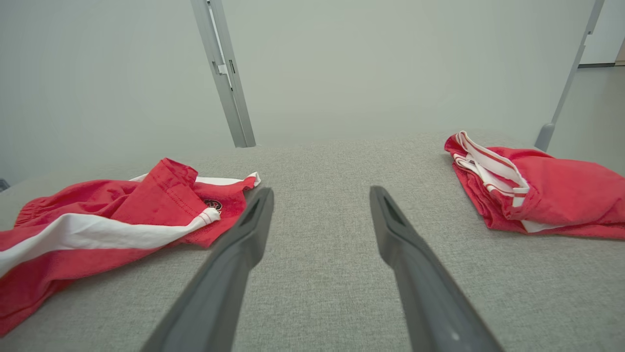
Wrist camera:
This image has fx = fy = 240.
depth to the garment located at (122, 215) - 238 millimetres
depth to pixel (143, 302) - 206 millimetres
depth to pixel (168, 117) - 756 millimetres
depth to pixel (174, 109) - 742 millimetres
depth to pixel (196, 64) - 673 millimetres
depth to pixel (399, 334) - 169 millimetres
